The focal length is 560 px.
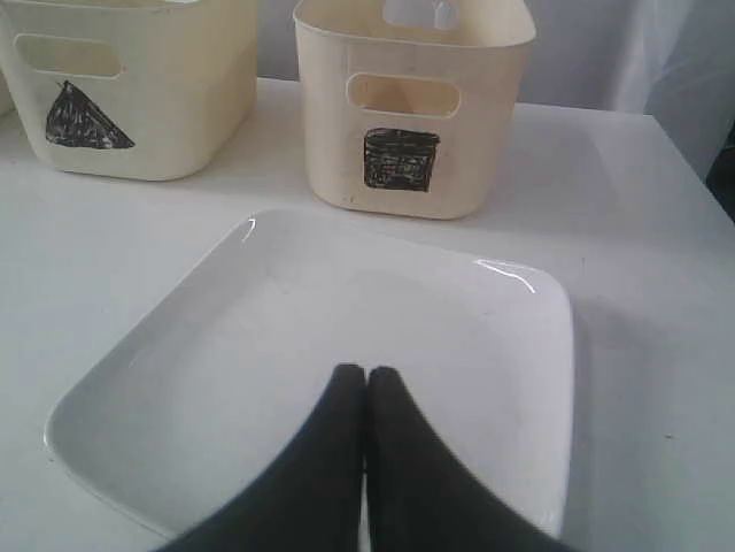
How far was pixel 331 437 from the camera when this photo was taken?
0.086 metres

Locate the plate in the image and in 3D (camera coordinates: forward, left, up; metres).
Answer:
[322,344], at (0.355, 0.028, -0.056)

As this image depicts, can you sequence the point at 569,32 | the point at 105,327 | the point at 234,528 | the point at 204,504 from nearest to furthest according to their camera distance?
the point at 234,528 < the point at 204,504 < the point at 105,327 < the point at 569,32

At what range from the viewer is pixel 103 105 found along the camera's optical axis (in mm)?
457

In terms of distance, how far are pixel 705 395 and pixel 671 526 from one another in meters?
0.097

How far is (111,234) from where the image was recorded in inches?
17.62

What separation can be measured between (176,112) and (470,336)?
300 millimetres

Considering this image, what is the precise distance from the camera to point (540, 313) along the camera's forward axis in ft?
1.229

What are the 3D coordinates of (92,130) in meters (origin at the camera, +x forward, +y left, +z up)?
(0.476, 0.228, 0.104)

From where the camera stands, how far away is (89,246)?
1.423 ft

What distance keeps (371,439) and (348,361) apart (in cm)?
25.7

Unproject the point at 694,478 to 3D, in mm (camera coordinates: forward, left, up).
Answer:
(290, -167, -114)

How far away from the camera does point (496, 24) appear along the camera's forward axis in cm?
50.5

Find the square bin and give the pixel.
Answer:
(415, 109)

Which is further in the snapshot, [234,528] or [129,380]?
[129,380]

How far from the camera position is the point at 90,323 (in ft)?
1.198

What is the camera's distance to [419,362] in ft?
1.133

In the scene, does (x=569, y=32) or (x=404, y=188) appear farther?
(x=569, y=32)

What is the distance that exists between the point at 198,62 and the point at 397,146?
0.179 m
